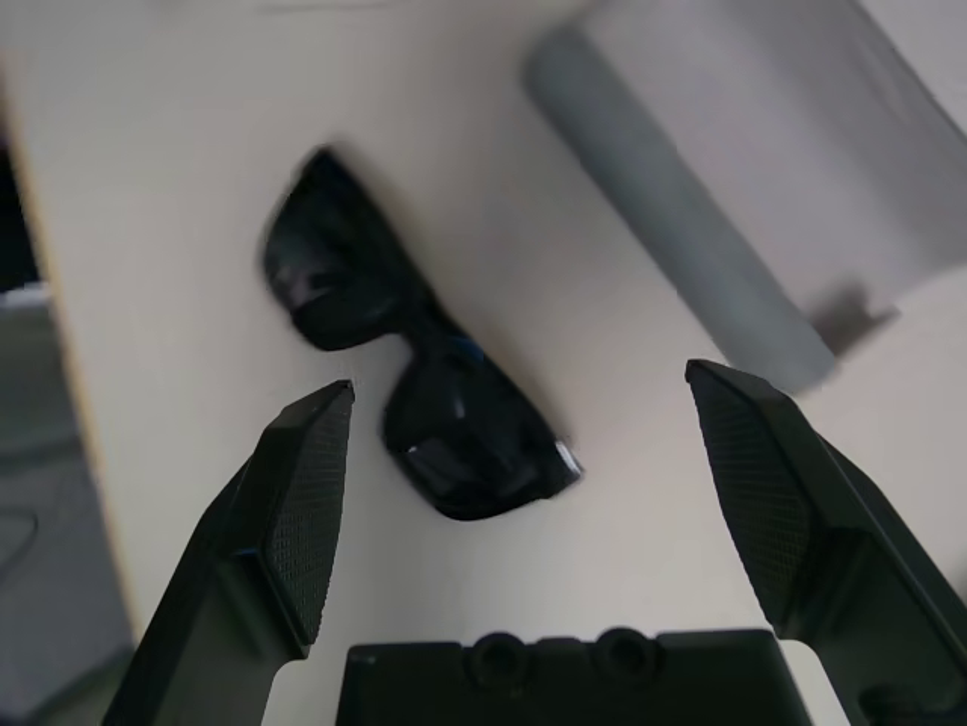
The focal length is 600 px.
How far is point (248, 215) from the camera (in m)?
0.221
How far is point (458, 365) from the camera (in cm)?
19.7
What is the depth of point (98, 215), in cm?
21.9
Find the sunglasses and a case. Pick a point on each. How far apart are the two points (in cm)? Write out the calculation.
Sunglasses: pixel (408, 390), depth ≈ 20.3 cm
Case: pixel (754, 210), depth ≈ 23.1 cm
Offset in the image plane ≈ 14.9 cm
Depth offset = 23.1 - 20.3 = 2.8 cm
Straight-line distance = sqrt(offset in the image plane^2 + depth offset^2) = sqrt(14.9^2 + 2.8^2) = 15.2 cm
